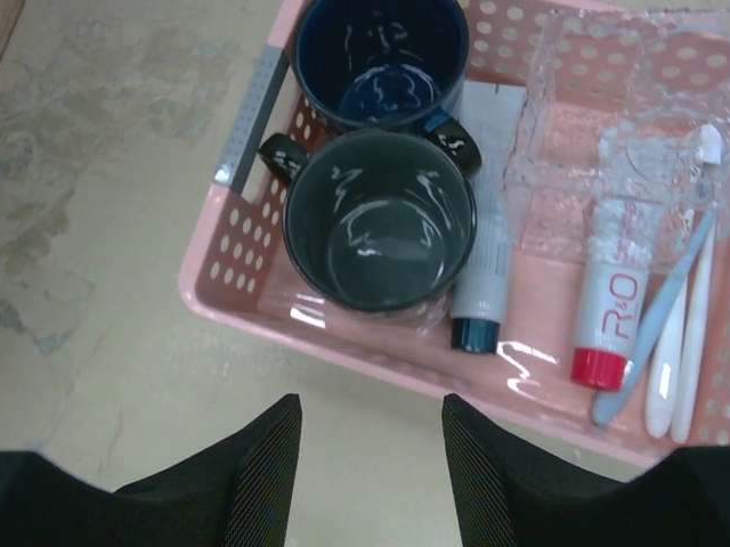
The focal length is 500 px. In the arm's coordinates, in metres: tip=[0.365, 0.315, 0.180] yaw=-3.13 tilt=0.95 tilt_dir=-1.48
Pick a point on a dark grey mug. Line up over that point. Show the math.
Dark grey mug: pixel (376, 223)
Spot straight below the gripper: (404, 393)
Gap right in the picture: about -0.014 m
Gap up in the picture: about 0.102 m
Picture right, in the arm's axes = (cos(yaw), sin(yaw)) = (cos(-3.13), sin(-3.13)) = (-1.000, -0.012)
Picture up, in the arm's axes = (-sin(yaw), cos(yaw)) = (0.012, -1.000)
Move = gap right * picture right + gap up * picture up = -0.014 * (-1.000, -0.012) + 0.102 * (0.012, -1.000) = (0.015, -0.102) m
Goal = tip + move = (0.365, 0.315) + (0.015, -0.102) = (0.380, 0.213) m
Distance to move = sqrt(0.015^2 + (-0.102)^2) = 0.103 m
Lined up already (within 0.02 m)? 0.103 >= 0.02, so no
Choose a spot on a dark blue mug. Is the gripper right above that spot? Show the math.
Dark blue mug: pixel (379, 57)
Spot straight below the gripper: (404, 393)
Gap right in the picture: about -0.008 m
Gap up in the picture: about 0.198 m
Picture right, in the arm's axes = (cos(yaw), sin(yaw)) = (cos(-3.13), sin(-3.13)) = (-1.000, -0.012)
Picture up, in the arm's axes = (-sin(yaw), cos(yaw)) = (0.012, -1.000)
Move = gap right * picture right + gap up * picture up = -0.008 * (-1.000, -0.012) + 0.198 * (0.012, -1.000) = (0.010, -0.198) m
Goal = tip + move = (0.365, 0.315) + (0.010, -0.198) = (0.375, 0.117) m
Distance to move = sqrt(0.010^2 + (-0.198)^2) = 0.198 m
Lined up (within 0.02 m)? 0.198 >= 0.02, so no
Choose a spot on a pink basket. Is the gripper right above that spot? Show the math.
Pink basket: pixel (229, 245)
Spot straight below the gripper: (404, 393)
Gap right in the picture: about -0.086 m
Gap up in the picture: about 0.078 m
Picture right, in the arm's axes = (cos(yaw), sin(yaw)) = (cos(-3.13), sin(-3.13)) = (-1.000, -0.012)
Picture up, in the arm's axes = (-sin(yaw), cos(yaw)) = (0.012, -1.000)
Move = gap right * picture right + gap up * picture up = -0.086 * (-1.000, -0.012) + 0.078 * (0.012, -1.000) = (0.087, -0.077) m
Goal = tip + move = (0.365, 0.315) + (0.087, -0.077) = (0.452, 0.238) m
Distance to move = sqrt(0.087^2 + (-0.077)^2) = 0.116 m
Lined up (within 0.02 m)? 0.116 >= 0.02, so no
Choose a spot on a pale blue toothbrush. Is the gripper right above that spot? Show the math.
Pale blue toothbrush: pixel (663, 308)
Spot straight below the gripper: (404, 393)
Gap right in the picture: about 0.151 m
Gap up in the picture: about 0.045 m
Picture right, in the arm's axes = (cos(yaw), sin(yaw)) = (cos(-3.13), sin(-3.13)) = (-1.000, -0.012)
Picture up, in the arm's axes = (-sin(yaw), cos(yaw)) = (0.012, -1.000)
Move = gap right * picture right + gap up * picture up = 0.151 * (-1.000, -0.012) + 0.045 * (0.012, -1.000) = (-0.150, -0.047) m
Goal = tip + move = (0.365, 0.315) + (-0.150, -0.047) = (0.215, 0.268) m
Distance to move = sqrt((-0.150)^2 + (-0.047)^2) = 0.157 m
Lined up (within 0.02 m)? 0.157 >= 0.02, so no
